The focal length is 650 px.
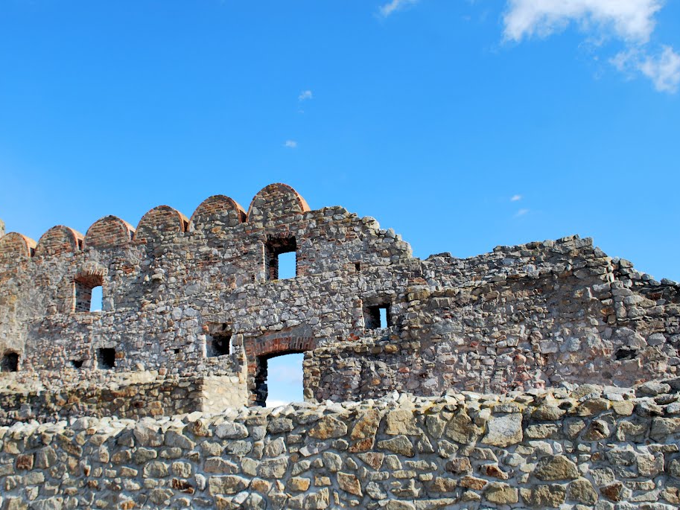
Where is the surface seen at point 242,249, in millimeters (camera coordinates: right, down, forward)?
(-2193, -117, 14649)

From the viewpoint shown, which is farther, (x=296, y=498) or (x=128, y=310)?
(x=128, y=310)

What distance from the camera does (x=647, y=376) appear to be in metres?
7.86

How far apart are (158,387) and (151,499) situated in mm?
4108

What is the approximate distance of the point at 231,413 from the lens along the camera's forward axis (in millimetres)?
5417

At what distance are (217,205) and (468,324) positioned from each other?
28.0 ft

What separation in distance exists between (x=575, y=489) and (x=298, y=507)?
1.97m

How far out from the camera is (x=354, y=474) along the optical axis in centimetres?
485

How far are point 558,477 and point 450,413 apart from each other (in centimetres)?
82

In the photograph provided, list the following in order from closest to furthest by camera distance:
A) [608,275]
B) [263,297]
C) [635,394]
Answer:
[635,394] < [608,275] < [263,297]

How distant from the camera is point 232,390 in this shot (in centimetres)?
1007

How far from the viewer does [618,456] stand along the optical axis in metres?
4.34

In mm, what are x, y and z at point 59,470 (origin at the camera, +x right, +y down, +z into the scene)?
(-2419, 1855, 5588)

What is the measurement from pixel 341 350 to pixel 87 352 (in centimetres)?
859

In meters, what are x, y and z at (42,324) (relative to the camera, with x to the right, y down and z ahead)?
(-7.27, 1.69, 15.81)

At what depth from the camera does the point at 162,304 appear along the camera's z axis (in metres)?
14.8

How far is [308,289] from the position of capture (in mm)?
13763

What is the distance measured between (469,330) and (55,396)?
6.22m

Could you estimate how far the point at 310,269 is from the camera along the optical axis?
13967 mm

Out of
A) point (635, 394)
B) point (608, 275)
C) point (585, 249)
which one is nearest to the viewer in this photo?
point (635, 394)

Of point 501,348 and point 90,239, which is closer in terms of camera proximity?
point 501,348

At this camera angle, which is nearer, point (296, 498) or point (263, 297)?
point (296, 498)

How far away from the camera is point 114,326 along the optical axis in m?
15.0
